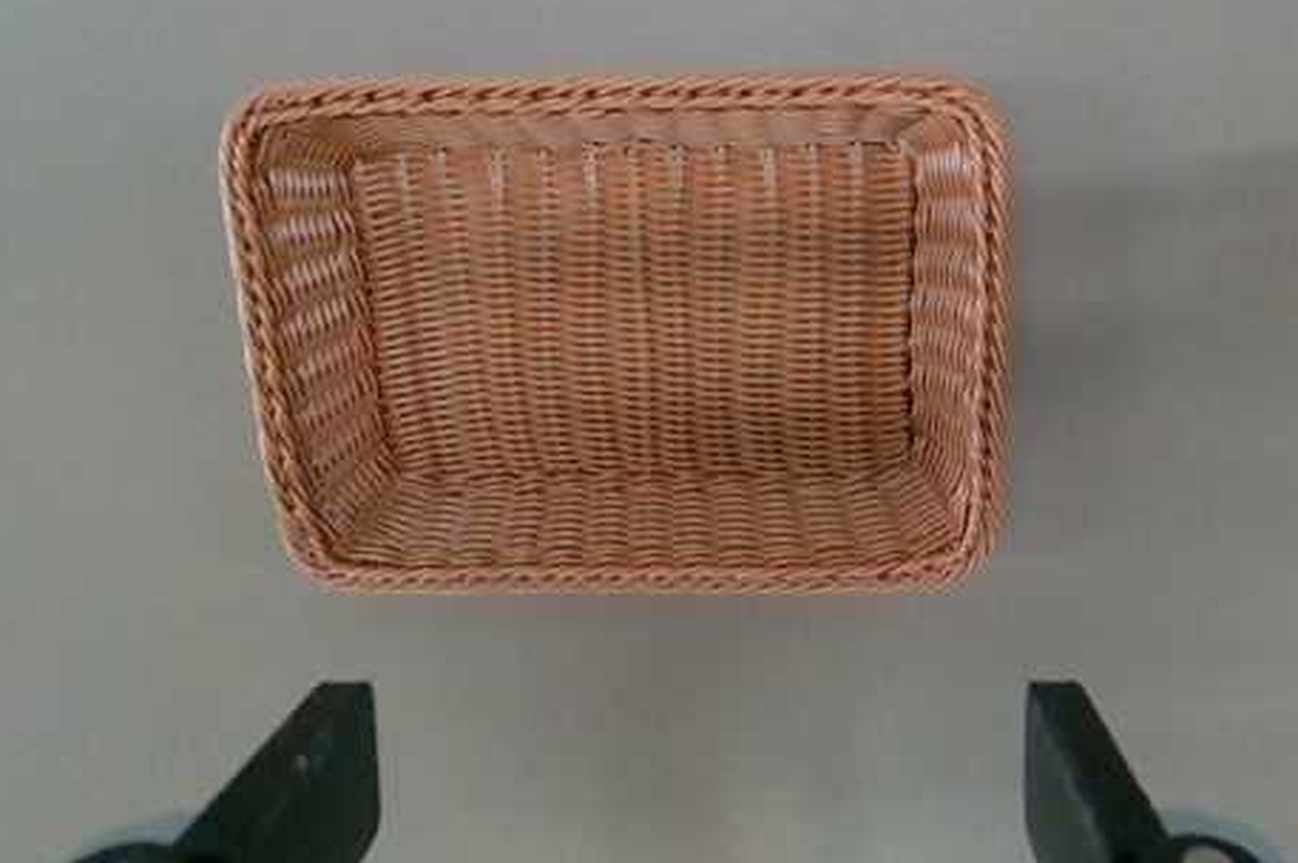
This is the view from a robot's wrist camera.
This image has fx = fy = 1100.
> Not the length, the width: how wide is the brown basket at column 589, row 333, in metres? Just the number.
0.236
